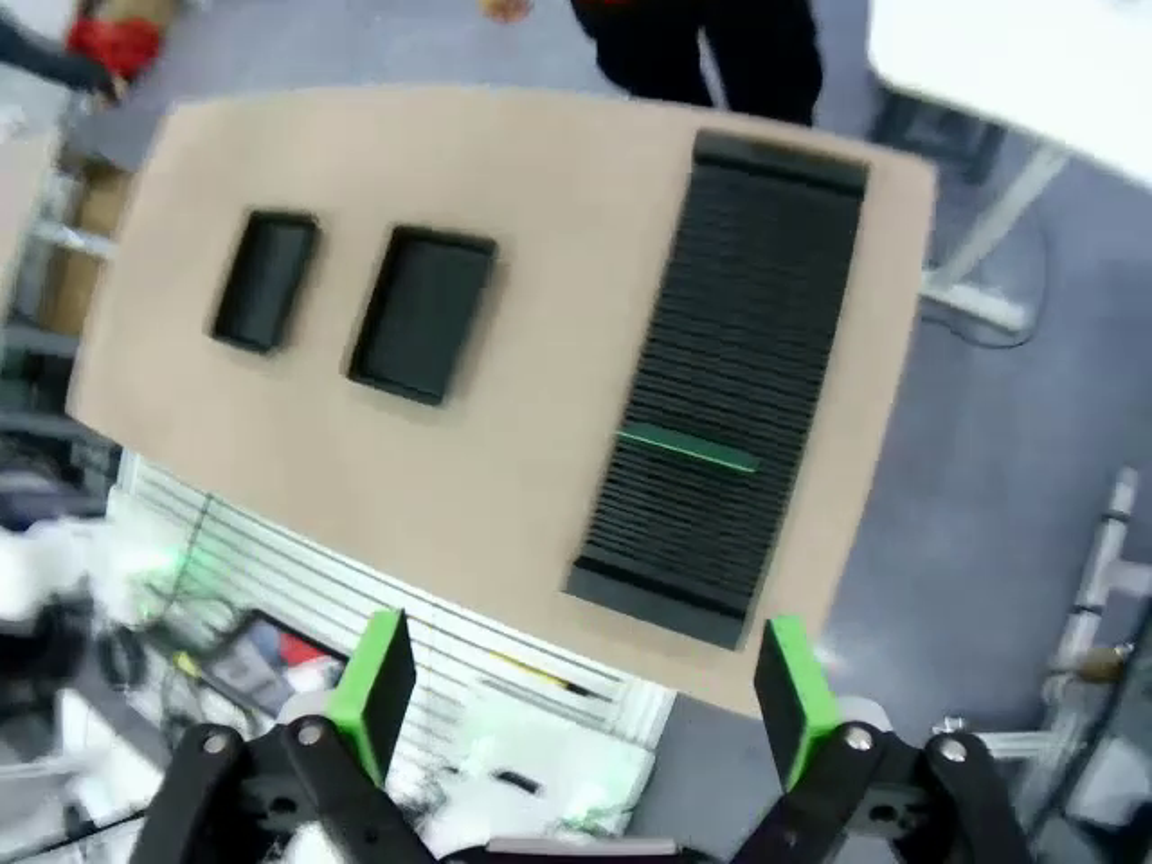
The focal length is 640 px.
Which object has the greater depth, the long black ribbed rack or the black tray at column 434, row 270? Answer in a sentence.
The black tray, it's more distant.
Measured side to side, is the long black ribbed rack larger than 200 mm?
No.
